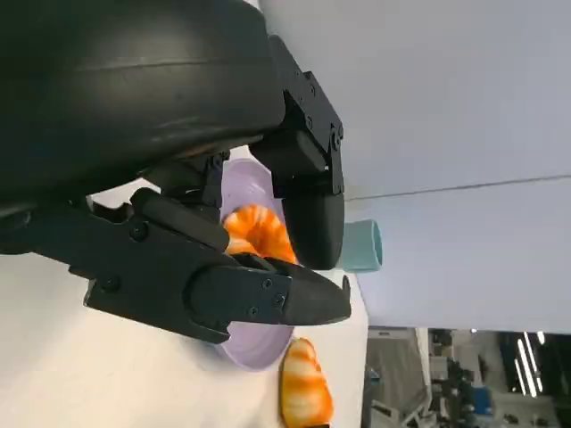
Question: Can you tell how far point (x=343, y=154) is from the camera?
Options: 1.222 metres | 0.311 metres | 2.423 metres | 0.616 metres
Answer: 0.616 metres

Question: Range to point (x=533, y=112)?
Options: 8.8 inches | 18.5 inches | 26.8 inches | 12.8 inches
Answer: 18.5 inches

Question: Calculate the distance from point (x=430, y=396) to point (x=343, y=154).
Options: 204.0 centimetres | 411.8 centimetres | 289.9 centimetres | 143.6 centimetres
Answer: 204.0 centimetres

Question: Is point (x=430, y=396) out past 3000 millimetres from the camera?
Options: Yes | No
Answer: No

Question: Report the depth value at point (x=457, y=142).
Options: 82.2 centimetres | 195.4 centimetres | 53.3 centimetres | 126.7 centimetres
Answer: 53.3 centimetres

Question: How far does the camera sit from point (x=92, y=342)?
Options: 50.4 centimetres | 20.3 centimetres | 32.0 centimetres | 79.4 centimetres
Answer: 20.3 centimetres

